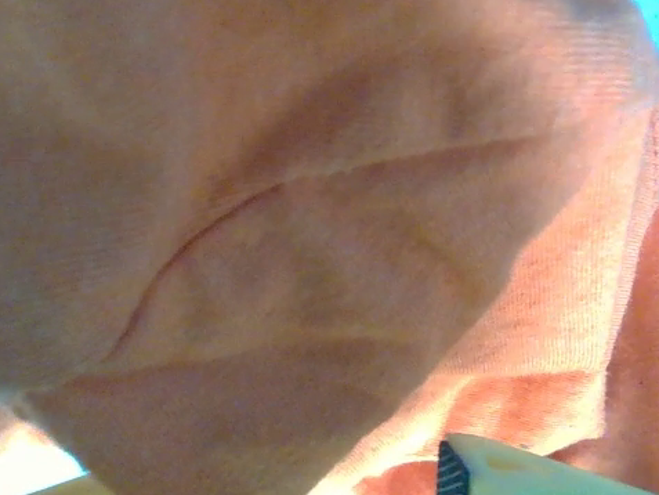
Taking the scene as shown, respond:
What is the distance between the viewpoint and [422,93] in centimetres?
8.7

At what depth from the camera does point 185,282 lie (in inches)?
3.20

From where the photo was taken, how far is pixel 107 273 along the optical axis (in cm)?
7.5

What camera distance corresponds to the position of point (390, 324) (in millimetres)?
86

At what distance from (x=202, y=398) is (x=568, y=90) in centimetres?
7.3

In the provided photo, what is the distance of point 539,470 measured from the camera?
0.239 feet

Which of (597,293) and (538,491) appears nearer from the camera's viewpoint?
(538,491)

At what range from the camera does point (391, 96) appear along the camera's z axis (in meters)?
0.087

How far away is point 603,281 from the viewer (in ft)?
0.328

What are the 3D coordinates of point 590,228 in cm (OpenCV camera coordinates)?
(4.8, -0.3, 9.8)

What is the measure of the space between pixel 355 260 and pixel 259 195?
1.9cm

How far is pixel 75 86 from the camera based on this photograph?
0.079m

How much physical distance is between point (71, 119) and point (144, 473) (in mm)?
50

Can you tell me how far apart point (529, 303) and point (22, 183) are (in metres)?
0.085

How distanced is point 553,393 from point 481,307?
3.2cm

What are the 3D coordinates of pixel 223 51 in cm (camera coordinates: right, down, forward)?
(-1.7, -3.1, 8.7)

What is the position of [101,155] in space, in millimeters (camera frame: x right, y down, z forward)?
(-33, -13, 78)

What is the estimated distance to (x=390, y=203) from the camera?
8.7cm

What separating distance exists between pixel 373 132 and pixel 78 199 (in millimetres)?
46

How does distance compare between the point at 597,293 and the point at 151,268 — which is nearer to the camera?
the point at 151,268
